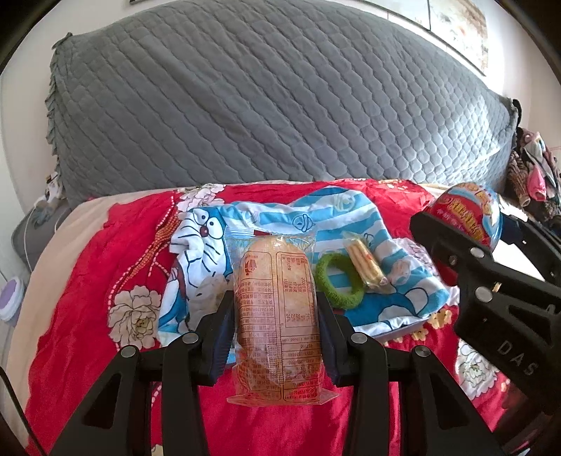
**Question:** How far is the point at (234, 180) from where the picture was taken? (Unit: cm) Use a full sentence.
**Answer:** The distance between the camera and the point at (234, 180) comes out to 53.7 centimeters.

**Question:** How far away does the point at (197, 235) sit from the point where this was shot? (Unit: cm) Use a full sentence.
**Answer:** The camera sees the point at (197, 235) at a depth of 29.2 centimeters.

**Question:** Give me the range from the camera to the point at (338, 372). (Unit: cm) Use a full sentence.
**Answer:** The range from the camera to the point at (338, 372) is 6.4 centimeters.

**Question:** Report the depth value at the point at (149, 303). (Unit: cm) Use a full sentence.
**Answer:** From the lens, the point at (149, 303) is about 24.5 centimeters away.

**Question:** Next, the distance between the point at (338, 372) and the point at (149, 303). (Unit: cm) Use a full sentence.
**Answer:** distance from the point at (338, 372) to the point at (149, 303) is roughly 26.7 centimeters

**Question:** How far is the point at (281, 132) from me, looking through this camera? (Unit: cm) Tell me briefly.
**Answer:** The depth of the point at (281, 132) is 48.8 centimeters.

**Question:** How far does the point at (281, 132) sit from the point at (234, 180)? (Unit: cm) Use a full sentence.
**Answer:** The point at (234, 180) and the point at (281, 132) are 17.2 centimeters apart.

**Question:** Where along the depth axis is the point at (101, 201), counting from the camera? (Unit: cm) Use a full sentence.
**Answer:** Looking through the camera, the point at (101, 201) is about 43.9 centimeters away.

